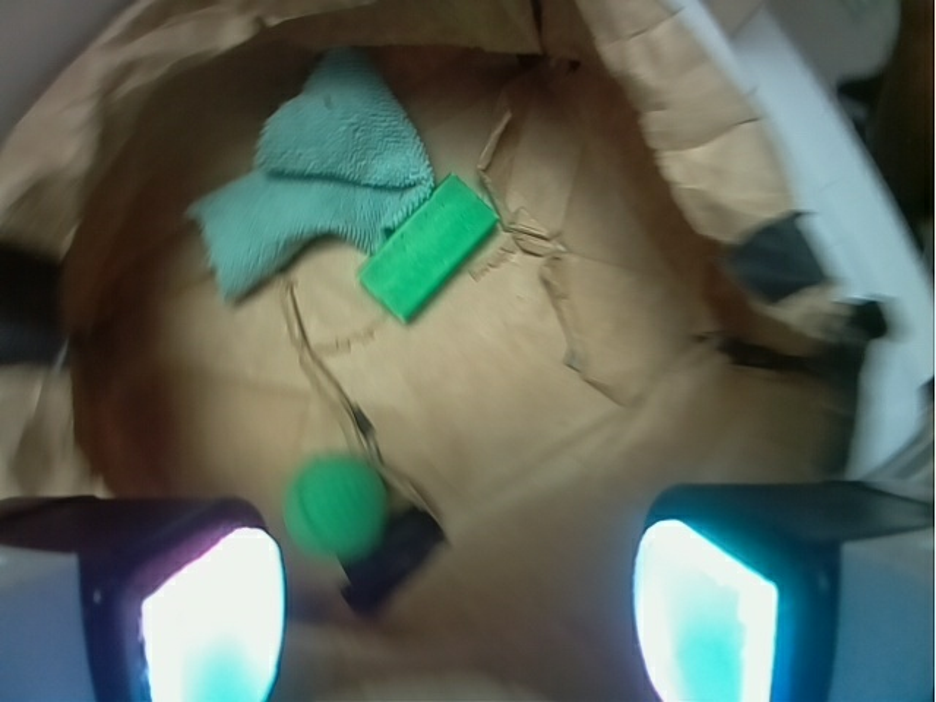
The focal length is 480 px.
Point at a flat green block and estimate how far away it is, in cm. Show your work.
Location: (427, 246)
Edge pixels: (378, 302), (479, 194)
Span in pixels = sqrt((479 - 378)**2 + (302 - 194)**2) = 148 px
Physical span ~ 6.3 cm
Depth = focal length * physical span / span in pixels = 480 * 6.3 / 148 = 20.4 cm
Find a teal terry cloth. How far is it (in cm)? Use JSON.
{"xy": [315, 167], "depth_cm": 18.9}
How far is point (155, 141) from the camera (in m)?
0.17
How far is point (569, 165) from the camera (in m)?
0.21
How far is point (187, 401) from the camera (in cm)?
21.3
